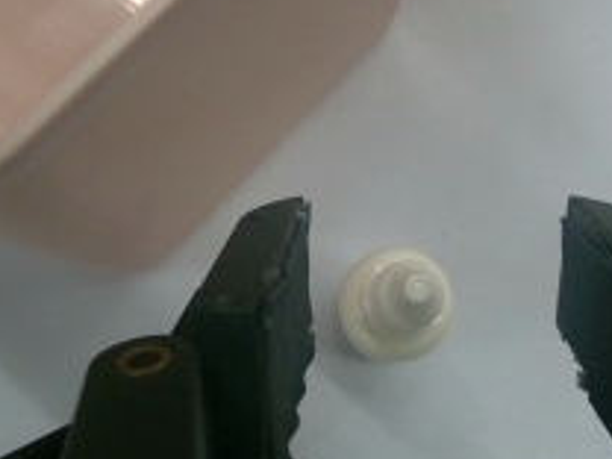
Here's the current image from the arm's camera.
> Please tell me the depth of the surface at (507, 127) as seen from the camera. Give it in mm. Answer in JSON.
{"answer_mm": 230}
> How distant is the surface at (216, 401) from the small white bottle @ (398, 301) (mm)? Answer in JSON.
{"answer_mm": 70}
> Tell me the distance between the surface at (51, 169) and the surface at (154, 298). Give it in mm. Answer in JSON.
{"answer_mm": 114}
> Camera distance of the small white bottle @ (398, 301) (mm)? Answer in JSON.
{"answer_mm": 138}
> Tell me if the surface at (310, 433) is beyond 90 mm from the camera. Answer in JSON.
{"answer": true}
